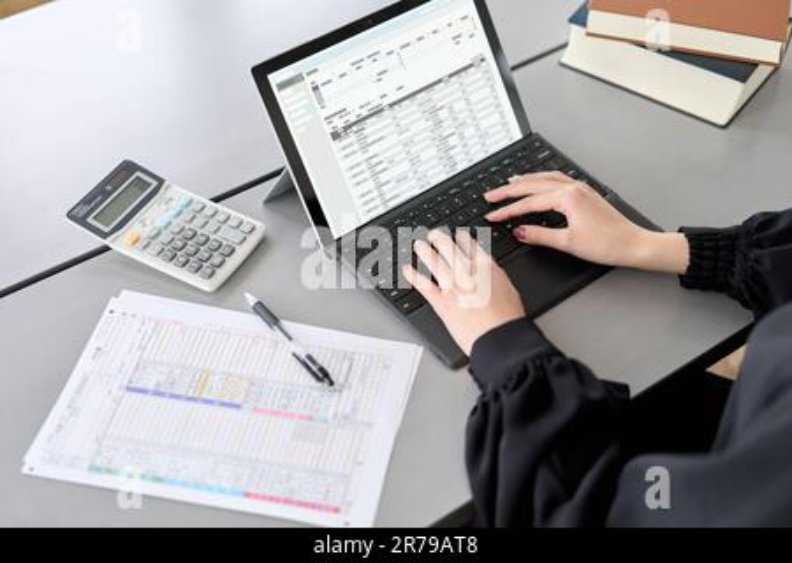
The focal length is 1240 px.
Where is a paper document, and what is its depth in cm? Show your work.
Position in the image: (227, 412)
Endpoints: (58, 402), (396, 426)
Apparent size = √((396 - 58)² + (426 - 402)²) = 339 px
Real size ≈ 29.1 cm
Depth = focal length × real size / apparent size = 1240 × 29.1 / 339 = 106.4 cm
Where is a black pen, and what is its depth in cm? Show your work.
Position in the image: (291, 342)
Endpoints: (245, 294), (331, 386)
Apparent size = √((331 - 245)² + (386 - 294)²) = 126 px
Real size ≈ 11.1 cm
Depth = focal length × real size / apparent size = 1240 × 11.1 / 126 = 109.2 cm
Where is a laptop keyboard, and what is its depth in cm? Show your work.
Position in the image: (467, 213)
Endpoints: (365, 277), (562, 155)
Apparent size = √((562 - 365)² + (277 - 155)²) = 232 px
Real size ≈ 22.5 cm
Depth = focal length × real size / apparent size = 1240 × 22.5 / 232 = 120.3 cm
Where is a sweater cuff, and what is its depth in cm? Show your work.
Position in the image: (507, 352)
Endpoints: (472, 373), (541, 331)
Apparent size = √((541 - 472)² + (373 - 331)²) = 81 px
Real size ≈ 6.9 cm
Depth = focal length × real size / apparent size = 1240 × 6.9 / 81 = 105.6 cm
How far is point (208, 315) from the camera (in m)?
1.140
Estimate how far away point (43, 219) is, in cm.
123.2
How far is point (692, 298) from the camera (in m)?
1.149
